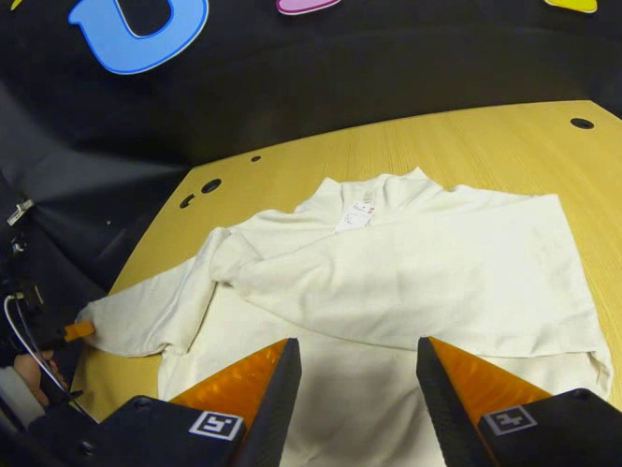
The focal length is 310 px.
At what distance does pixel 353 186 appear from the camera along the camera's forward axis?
47.1 cm

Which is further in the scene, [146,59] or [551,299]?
[146,59]

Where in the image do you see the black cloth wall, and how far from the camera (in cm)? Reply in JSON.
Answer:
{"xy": [344, 87], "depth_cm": 54.6}

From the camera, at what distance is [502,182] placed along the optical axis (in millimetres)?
378

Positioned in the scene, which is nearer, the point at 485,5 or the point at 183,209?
the point at 485,5

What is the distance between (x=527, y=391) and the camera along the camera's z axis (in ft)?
0.237

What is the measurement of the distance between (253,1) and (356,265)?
1.706 feet

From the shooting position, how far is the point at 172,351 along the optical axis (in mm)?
344

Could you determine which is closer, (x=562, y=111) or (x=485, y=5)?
(x=485, y=5)

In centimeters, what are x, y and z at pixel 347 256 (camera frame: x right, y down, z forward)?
(4.4, 3.3, 36.6)

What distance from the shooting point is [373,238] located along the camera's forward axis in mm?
375

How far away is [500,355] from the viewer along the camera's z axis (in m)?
0.208

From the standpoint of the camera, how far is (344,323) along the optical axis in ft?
0.959

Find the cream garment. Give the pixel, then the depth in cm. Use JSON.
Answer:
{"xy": [400, 284], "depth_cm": 31.2}

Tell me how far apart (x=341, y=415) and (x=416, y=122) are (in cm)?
63.6

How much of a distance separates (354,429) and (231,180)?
60.3 cm

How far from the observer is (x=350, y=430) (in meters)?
0.212

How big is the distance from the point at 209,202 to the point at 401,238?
43.5 centimetres

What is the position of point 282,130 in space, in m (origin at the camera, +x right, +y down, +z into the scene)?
(-0.072, -0.270, 0.661)
